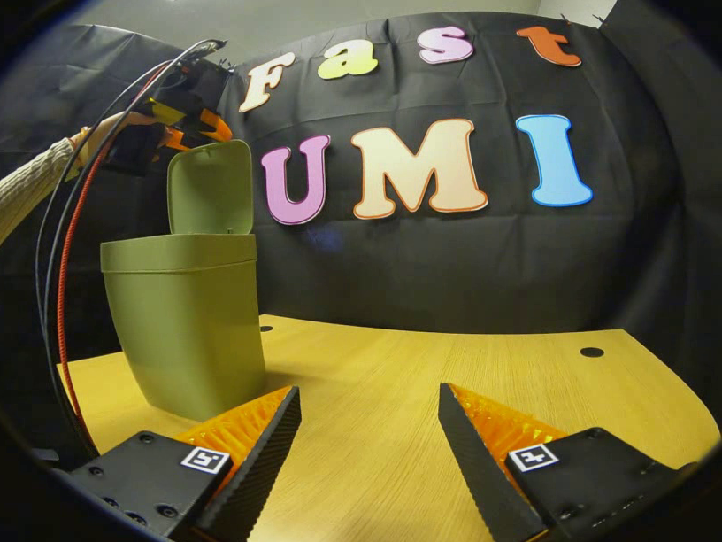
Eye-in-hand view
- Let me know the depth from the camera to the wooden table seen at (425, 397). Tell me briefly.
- 40.7 cm.
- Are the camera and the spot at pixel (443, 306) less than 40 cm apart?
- no
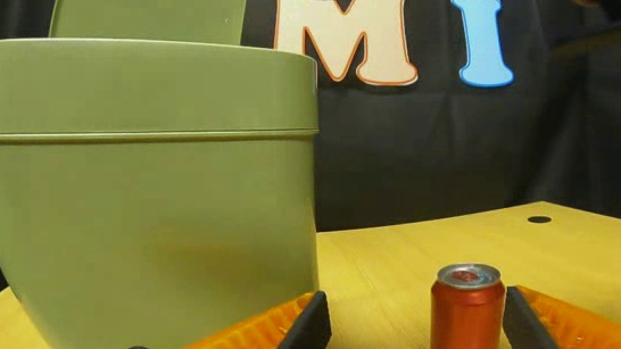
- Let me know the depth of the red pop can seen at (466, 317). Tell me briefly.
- 22.1 cm.
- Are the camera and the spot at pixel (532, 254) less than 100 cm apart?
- yes
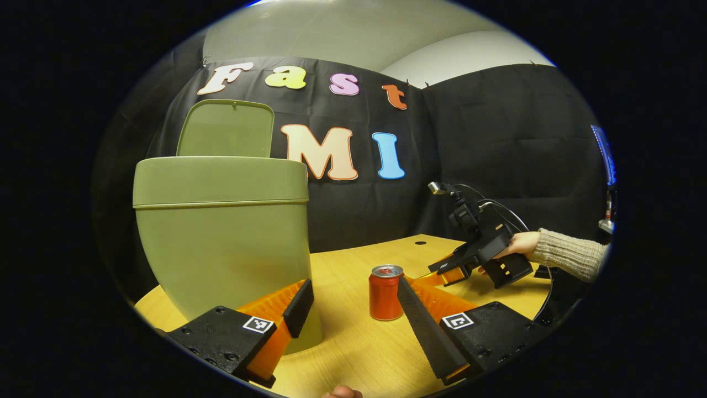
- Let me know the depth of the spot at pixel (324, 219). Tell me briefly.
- 74.0 cm.
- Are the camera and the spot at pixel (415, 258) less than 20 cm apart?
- no
